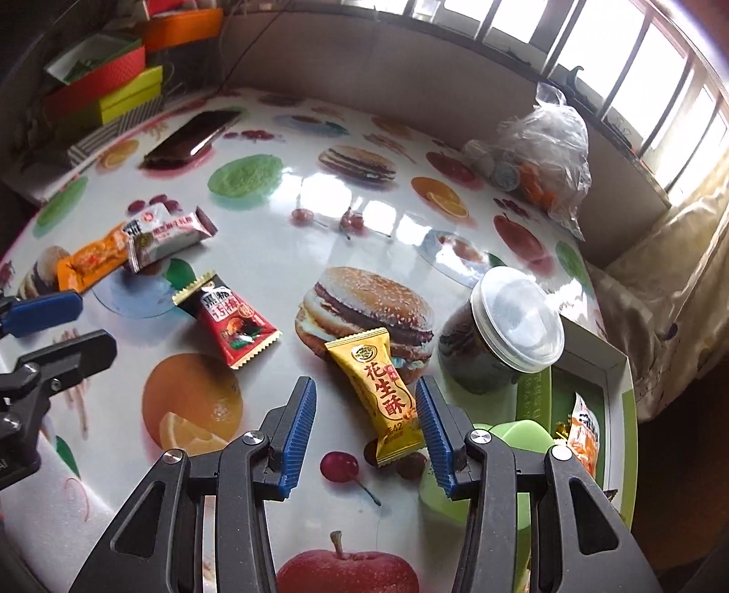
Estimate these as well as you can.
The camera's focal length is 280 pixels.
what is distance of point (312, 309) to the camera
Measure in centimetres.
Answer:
roughly 18.3 cm
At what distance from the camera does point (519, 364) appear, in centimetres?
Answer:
roughly 13.3 cm
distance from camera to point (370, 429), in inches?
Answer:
roughly 5.9 in
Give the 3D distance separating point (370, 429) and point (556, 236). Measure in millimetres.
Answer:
roughly 405 mm
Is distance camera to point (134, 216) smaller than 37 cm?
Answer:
yes
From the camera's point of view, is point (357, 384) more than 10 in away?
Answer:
no
